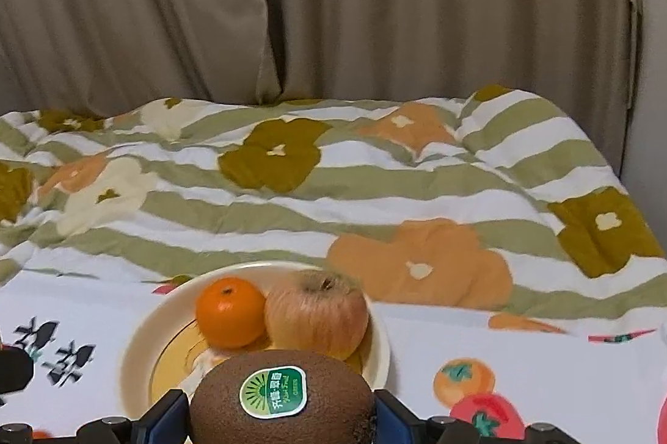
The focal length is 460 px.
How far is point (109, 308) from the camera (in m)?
0.436
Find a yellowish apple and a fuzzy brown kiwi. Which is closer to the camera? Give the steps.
Yellowish apple: at (317, 313), depth ≈ 29.5 cm
Fuzzy brown kiwi: at (284, 422), depth ≈ 11.6 cm
Comparison: 11.6 < 29.5
Closer to the camera: fuzzy brown kiwi
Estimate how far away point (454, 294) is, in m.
0.611
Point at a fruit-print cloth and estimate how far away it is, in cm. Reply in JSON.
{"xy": [543, 365], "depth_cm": 30.3}
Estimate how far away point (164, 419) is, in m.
0.115
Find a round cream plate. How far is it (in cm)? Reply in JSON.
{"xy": [140, 360], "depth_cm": 34.5}
